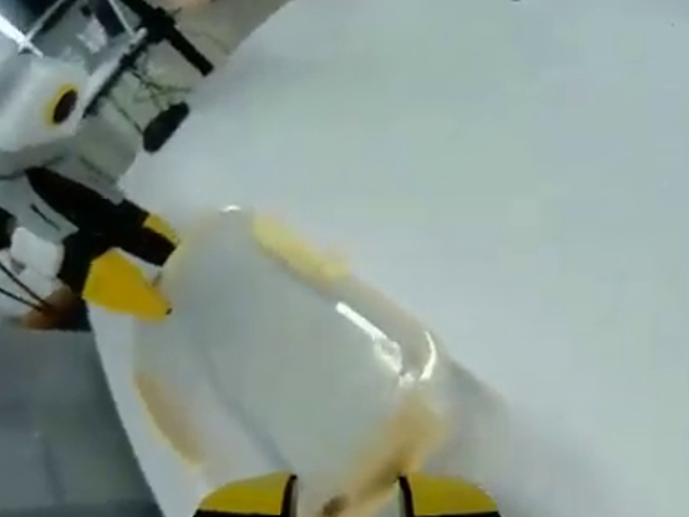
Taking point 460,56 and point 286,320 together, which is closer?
point 286,320

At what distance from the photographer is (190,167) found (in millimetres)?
443

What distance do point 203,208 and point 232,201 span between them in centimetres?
4.4

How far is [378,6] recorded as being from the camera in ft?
1.444

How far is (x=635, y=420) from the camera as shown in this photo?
127 millimetres

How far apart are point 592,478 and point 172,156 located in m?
0.573

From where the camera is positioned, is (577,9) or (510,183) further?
(577,9)

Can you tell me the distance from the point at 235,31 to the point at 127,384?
3.535m

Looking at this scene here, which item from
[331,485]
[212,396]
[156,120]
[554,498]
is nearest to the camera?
[554,498]

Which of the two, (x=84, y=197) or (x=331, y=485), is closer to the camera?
(x=331, y=485)

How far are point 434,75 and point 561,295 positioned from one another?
22.6 centimetres

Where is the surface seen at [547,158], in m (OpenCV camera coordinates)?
(0.129, -0.067, 0.215)

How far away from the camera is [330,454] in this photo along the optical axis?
0.193 meters

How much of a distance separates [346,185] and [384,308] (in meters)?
0.109

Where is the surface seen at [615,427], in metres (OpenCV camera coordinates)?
(0.126, 0.075, 0.131)

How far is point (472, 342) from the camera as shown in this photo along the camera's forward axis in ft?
0.614

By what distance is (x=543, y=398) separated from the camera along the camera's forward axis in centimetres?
15.6

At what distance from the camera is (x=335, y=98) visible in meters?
0.358

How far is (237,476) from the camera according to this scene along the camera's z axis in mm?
213

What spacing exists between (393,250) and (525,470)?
0.150m

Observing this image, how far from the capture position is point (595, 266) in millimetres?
171

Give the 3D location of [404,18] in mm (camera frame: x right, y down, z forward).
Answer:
(70, -288, 388)

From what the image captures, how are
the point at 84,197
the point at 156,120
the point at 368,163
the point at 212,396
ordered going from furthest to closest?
the point at 156,120
the point at 368,163
the point at 212,396
the point at 84,197
